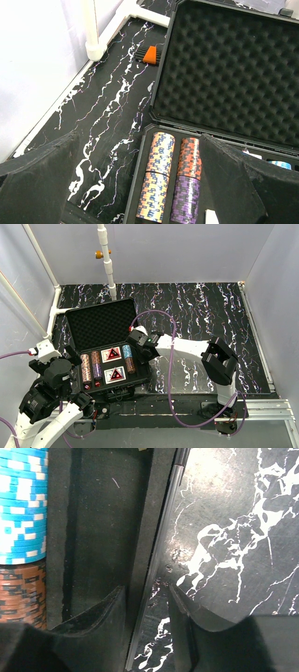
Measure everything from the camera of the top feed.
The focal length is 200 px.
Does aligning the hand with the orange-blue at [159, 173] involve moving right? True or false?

true

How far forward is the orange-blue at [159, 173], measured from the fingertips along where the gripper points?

48 mm

